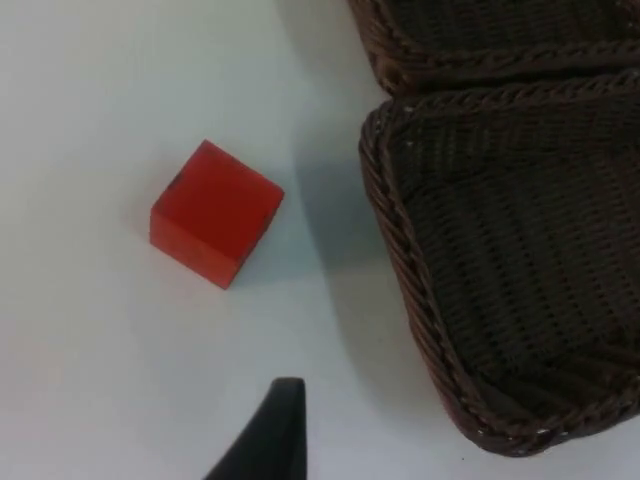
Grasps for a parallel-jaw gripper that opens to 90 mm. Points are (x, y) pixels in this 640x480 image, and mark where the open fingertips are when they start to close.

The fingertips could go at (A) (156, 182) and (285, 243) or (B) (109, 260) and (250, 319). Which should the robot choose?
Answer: A

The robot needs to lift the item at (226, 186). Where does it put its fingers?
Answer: [[157, 186], [272, 257]]

